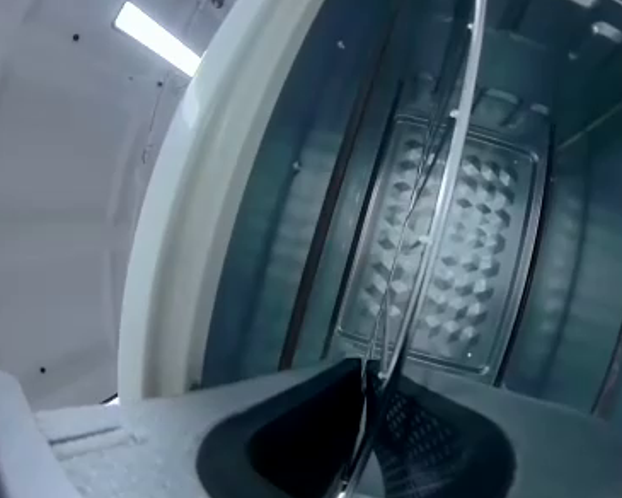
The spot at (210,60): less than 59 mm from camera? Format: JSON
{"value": false}
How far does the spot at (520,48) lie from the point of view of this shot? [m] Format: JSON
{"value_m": 0.127}
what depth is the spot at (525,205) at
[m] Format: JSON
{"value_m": 0.241}
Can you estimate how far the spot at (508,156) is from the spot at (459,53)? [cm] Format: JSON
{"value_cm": 15.5}
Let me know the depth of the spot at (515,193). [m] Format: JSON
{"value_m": 0.246}
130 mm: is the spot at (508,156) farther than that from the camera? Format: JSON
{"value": true}
